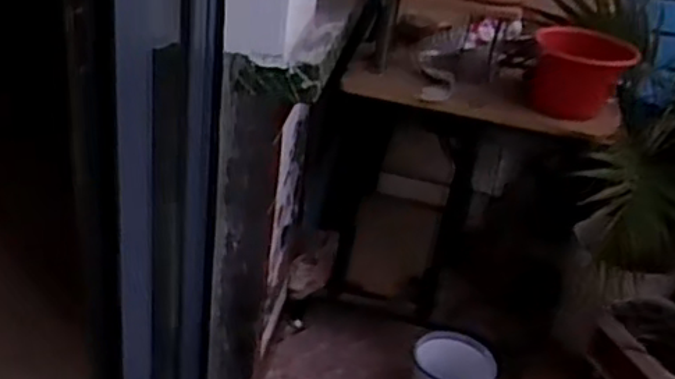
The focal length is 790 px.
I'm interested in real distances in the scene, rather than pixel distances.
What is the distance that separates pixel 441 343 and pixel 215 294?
0.551 m

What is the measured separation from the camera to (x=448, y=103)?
5.227 feet

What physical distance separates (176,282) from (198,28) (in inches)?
20.35

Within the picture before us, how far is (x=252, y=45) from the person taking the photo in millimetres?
1388

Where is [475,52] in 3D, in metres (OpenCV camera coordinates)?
(0.275, -0.278, 1.723)

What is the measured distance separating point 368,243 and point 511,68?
0.551 meters

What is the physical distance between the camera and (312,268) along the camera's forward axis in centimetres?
209.6

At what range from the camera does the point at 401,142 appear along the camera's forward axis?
2.521 metres

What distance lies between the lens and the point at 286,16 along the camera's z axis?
4.486 feet

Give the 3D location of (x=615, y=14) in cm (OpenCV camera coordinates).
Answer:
(54.5, -34.3, 172.0)

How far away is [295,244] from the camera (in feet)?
6.859

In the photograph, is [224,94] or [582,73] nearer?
[224,94]

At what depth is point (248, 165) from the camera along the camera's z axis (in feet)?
5.016

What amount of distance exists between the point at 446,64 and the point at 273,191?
0.446m

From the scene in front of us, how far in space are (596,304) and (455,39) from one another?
60.9cm

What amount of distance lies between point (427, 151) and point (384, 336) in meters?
0.692

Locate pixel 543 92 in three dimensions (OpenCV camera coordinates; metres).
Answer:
(0.409, -0.192, 1.715)

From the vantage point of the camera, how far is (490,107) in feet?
5.389

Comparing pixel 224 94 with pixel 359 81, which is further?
pixel 359 81

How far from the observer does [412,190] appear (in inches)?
101.45
